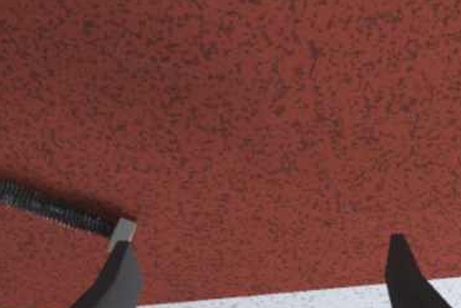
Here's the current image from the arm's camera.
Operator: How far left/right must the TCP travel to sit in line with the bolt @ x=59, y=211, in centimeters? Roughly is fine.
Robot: left: 8 cm
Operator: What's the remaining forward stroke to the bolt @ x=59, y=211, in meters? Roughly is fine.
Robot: around 0.04 m
